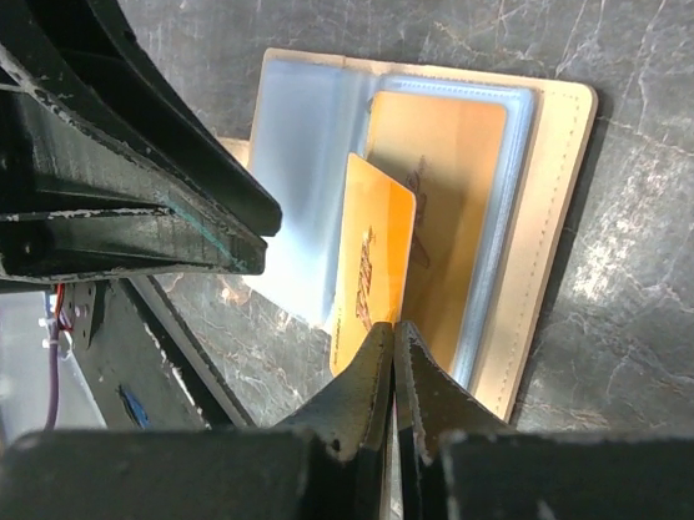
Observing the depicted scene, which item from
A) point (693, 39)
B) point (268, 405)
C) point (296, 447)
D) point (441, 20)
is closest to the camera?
point (296, 447)

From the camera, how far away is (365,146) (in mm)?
186

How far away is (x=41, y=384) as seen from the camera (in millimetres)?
597

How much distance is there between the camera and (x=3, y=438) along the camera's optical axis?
0.777 m

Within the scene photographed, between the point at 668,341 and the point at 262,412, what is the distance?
19.2 cm

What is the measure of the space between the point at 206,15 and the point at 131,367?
23.7cm

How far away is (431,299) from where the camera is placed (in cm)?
16.4

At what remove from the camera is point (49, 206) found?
0.173m

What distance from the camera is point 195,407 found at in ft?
1.046

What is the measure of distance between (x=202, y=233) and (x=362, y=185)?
0.182 feet

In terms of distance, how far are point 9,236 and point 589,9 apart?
178 mm

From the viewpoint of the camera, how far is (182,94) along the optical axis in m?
0.312

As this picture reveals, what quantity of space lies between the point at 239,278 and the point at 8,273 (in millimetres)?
111

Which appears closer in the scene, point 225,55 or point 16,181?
point 16,181

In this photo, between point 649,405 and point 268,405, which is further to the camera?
point 268,405

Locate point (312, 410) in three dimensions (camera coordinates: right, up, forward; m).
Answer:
(-0.005, -0.024, 0.085)

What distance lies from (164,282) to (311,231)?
0.167 meters

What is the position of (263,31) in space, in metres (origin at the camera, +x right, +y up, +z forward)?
(-0.036, 0.102, 0.247)

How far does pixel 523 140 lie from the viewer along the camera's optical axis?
13.7 cm

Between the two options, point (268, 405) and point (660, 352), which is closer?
point (660, 352)

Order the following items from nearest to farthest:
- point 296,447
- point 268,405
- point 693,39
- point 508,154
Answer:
point 296,447 < point 693,39 < point 508,154 < point 268,405

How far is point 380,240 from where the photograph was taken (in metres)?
0.158

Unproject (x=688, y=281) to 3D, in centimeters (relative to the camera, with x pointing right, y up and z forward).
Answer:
(7.9, -0.5, 11.7)
